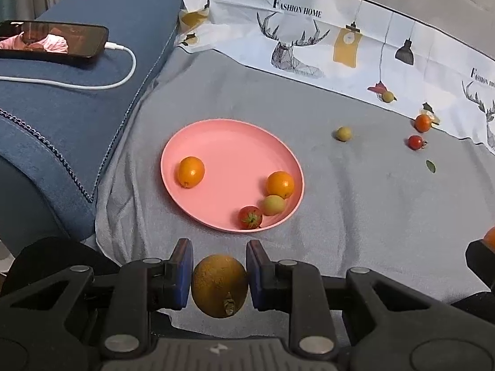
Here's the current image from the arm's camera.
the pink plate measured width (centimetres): 20.0
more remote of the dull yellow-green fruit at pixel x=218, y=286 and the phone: phone
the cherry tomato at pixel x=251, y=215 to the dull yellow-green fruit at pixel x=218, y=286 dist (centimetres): 27.7
